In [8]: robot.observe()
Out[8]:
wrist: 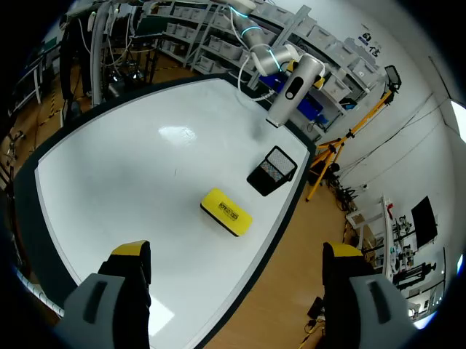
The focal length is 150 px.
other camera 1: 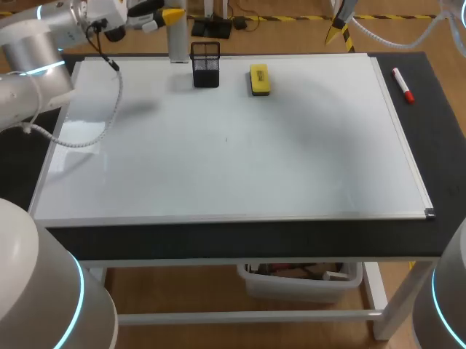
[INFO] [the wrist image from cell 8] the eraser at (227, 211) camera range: 307 mm
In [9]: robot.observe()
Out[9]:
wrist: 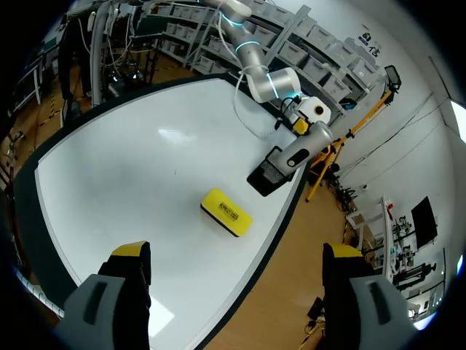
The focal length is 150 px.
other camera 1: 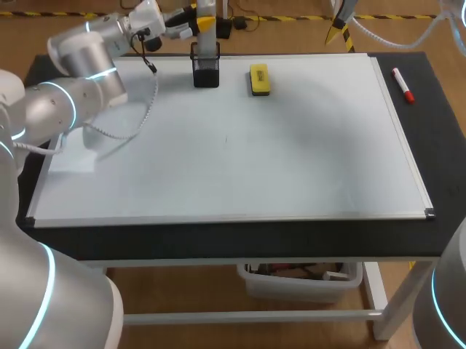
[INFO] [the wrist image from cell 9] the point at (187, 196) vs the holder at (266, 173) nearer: the point at (187, 196)
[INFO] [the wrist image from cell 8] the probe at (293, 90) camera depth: 263 mm
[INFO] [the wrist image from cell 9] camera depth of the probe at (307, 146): 261 mm
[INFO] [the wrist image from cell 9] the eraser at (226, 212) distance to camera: 306 mm
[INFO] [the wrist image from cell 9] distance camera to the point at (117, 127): 305 mm
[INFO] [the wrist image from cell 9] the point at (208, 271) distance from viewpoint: 253 mm
